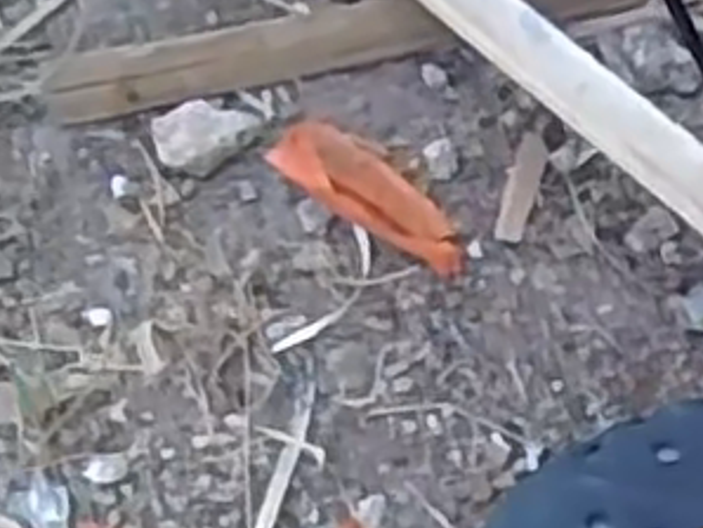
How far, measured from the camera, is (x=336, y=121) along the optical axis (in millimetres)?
562

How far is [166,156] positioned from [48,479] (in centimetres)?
13.1

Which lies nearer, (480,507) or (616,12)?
(480,507)

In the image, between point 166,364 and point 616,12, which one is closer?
point 166,364

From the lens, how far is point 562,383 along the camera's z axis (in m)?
0.531

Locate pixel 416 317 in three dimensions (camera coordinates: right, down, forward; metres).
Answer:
(0.023, 0.019, 0.530)

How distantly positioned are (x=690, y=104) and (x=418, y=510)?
0.195 m

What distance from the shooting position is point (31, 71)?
56.2 cm

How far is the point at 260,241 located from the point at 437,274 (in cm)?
6.5

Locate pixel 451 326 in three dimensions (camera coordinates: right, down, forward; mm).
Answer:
(36, 23, 531)

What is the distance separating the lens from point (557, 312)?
54.0 centimetres

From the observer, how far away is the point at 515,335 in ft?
1.753

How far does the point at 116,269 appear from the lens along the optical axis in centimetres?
52.5

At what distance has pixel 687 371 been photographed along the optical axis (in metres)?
0.540

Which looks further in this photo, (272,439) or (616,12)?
(616,12)

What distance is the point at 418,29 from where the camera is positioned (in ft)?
1.876

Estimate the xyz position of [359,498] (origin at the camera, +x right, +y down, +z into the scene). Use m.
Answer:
(0.003, 0.081, 0.503)

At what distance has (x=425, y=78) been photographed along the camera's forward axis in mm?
577

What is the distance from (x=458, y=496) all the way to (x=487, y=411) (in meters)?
0.033

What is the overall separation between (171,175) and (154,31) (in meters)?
0.065

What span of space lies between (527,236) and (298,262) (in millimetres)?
87
